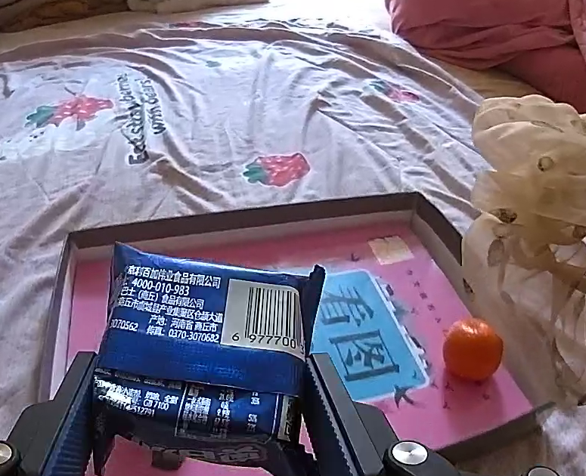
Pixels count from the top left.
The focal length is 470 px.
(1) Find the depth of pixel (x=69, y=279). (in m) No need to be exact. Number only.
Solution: 0.32
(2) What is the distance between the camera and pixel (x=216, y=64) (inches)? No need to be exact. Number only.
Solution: 27
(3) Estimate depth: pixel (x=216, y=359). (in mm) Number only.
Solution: 106
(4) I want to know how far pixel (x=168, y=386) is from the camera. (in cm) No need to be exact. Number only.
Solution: 10
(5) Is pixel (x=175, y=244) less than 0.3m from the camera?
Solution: no
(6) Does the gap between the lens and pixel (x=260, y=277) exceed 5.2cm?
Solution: yes
